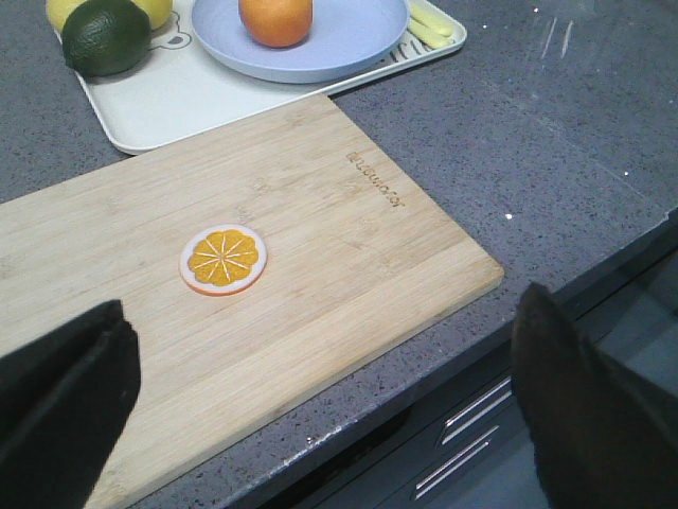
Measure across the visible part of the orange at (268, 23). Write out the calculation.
Real size ≈ 6.6 cm
Edges: (244, 23), (310, 23)
Size in pixels = 310 - 244 = 66 px
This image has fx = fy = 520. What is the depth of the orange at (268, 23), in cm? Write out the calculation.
Distance from the camera = focal length · real size / size in pixels = 520 · 6.6 / 66 = 52.0 cm
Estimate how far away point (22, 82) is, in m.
0.504
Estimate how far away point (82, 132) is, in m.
0.457
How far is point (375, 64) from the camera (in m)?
0.524
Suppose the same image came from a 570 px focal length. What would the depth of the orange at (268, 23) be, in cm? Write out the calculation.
Distance from the camera = focal length · real size / size in pixels = 570 · 6.6 / 66 = 57.0 cm
